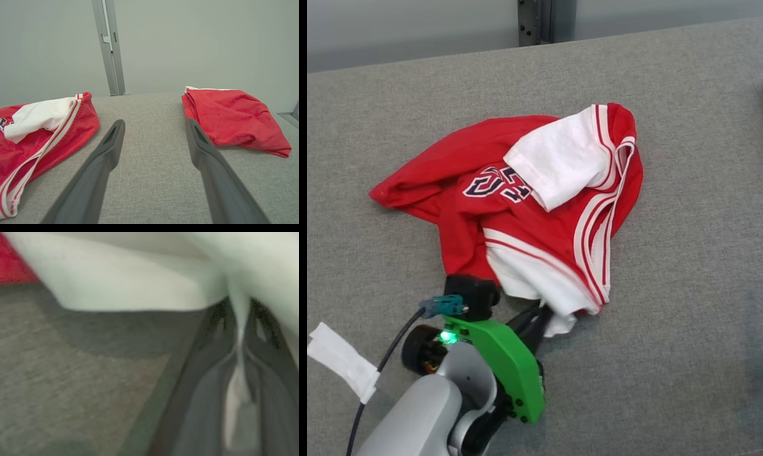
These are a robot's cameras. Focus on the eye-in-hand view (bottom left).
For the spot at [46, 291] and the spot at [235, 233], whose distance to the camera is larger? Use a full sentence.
In this photo, of the spot at [46, 291] and the spot at [235, 233], the more distant one is the spot at [46, 291].
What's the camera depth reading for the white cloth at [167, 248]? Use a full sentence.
In this image, the depth of the white cloth at [167, 248] is roughly 9.6 centimetres.
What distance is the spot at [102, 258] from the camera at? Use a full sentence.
The camera sees the spot at [102, 258] at a depth of 9.9 centimetres.
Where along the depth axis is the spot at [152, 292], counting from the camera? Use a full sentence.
Relative to the camera, the spot at [152, 292] sits at a depth of 9.9 centimetres.
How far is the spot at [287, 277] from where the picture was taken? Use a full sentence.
The spot at [287, 277] has a depth from the camera of 8.1 centimetres.
